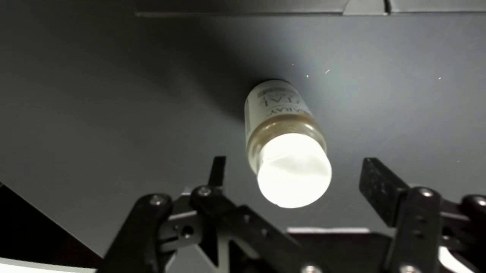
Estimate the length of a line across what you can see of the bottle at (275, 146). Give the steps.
Actual size ≈ 4.6 cm
Endpoints: (247, 156), (320, 132)
Size in the image = √((320 − 247)² + (156 − 132)²) = 77 px
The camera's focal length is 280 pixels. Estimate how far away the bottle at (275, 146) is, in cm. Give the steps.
Depth = focal length × actual size / size in the image = 280 × 4.6 / 77 = 16.7 cm
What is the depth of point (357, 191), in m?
0.295
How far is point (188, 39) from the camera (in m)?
0.221
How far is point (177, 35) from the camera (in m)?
0.219
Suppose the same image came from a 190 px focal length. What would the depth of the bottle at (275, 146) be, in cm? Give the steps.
Depth = focal length × actual size / size in the image = 190 × 4.6 / 77 = 11.4 cm
